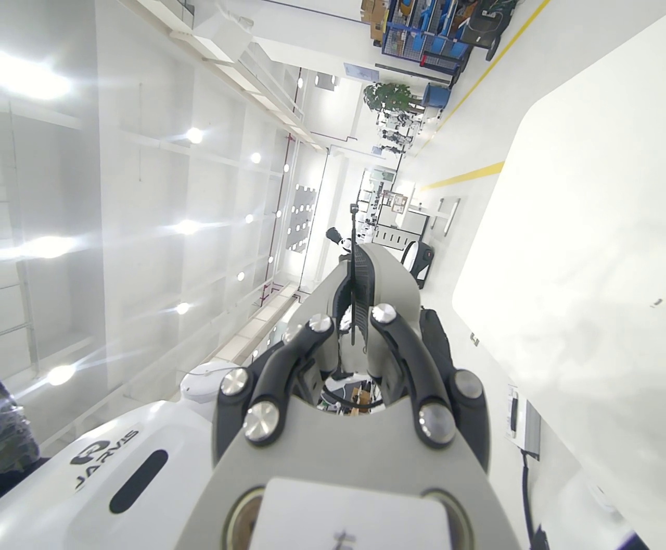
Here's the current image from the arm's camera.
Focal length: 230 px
camera proximity pixel <463, 261> vs pixel <145, 346>: Pixel <463, 261>
depth order pixel <116, 350> vs pixel <486, 34> - farther: Pixel <116, 350>
pixel <88, 439> depth (from camera): 0.33 meters
camera-to-pixel <153, 275> distance: 4.54 meters
pixel <565, 225> camera depth: 0.39 meters
pixel <463, 261>–pixel <116, 350> distance: 5.93 meters
